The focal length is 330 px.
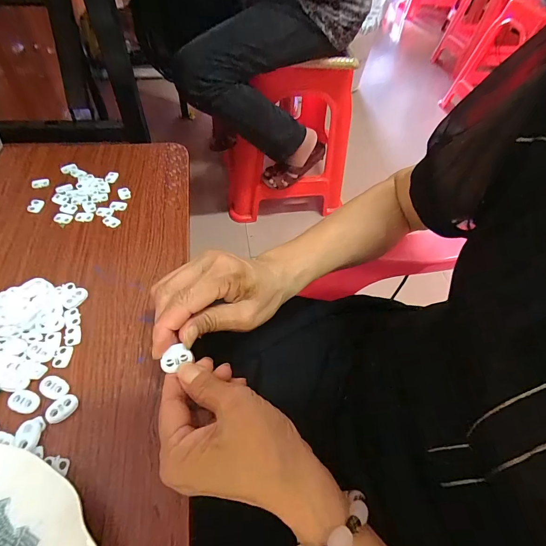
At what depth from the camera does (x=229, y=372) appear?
24.6cm

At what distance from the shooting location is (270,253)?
32.7 centimetres

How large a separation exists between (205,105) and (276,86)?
18.3 cm

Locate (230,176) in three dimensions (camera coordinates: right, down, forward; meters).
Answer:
(-0.145, -0.329, 1.127)

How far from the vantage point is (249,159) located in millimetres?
1083

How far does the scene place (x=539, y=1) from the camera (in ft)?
4.36

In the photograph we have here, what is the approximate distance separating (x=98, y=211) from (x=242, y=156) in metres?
0.78

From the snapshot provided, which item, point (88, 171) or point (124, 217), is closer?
point (124, 217)

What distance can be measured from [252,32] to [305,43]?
129 mm

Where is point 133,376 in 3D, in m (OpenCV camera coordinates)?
(-0.116, 0.086, 0.276)

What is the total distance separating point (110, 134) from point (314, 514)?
59.4 cm

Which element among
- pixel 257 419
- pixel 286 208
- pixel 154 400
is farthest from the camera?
pixel 286 208

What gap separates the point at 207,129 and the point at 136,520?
1441mm

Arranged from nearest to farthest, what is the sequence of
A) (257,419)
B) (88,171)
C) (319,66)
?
(257,419) → (88,171) → (319,66)

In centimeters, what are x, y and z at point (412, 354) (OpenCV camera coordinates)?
(15.0, 8.8, 35.7)

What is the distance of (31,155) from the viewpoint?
42.1 centimetres

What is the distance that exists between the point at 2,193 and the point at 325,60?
0.72 metres

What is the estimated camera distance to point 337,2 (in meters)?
0.69

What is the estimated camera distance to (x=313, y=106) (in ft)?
3.77

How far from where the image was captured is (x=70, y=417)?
25.3 cm

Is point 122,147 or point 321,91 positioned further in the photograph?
point 321,91

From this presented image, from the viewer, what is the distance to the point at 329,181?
1.06 metres
